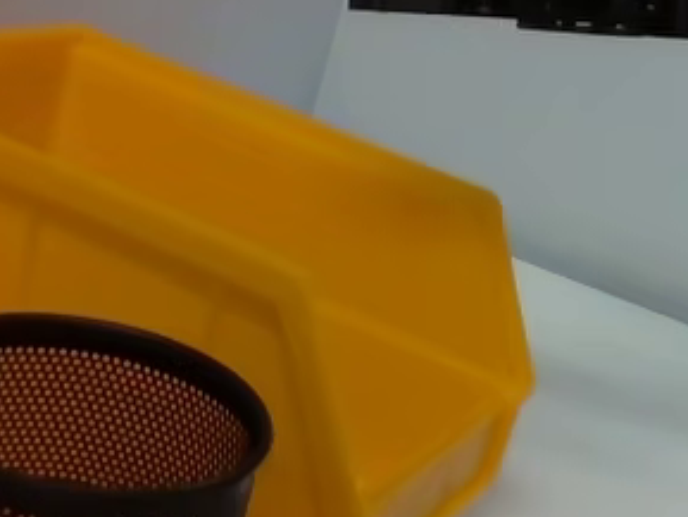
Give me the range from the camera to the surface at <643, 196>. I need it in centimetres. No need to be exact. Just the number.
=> 83
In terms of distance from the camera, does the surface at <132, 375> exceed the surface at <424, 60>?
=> nope
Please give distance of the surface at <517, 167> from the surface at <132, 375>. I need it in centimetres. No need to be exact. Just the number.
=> 53
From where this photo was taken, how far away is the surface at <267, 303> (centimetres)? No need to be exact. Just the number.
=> 39
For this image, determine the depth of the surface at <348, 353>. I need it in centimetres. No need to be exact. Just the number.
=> 53
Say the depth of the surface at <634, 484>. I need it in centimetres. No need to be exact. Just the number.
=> 60
